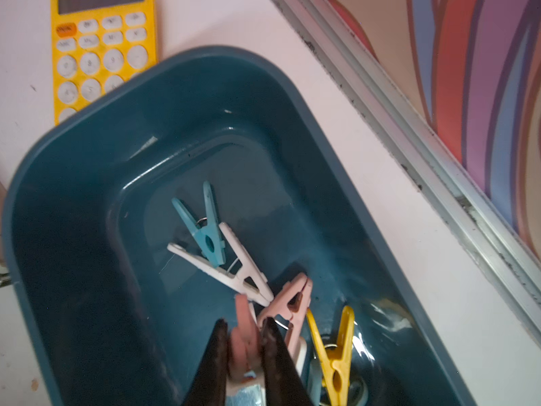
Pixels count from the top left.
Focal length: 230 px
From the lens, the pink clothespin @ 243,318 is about 8.7 centimetres away.
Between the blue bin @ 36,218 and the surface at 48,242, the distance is 1.4 centimetres.
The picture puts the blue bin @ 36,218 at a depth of 11.2 centimetres.
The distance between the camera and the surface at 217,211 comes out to 16.6 centimetres.
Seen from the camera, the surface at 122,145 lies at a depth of 13.7 centimetres.
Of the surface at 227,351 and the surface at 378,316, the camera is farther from the surface at 378,316.
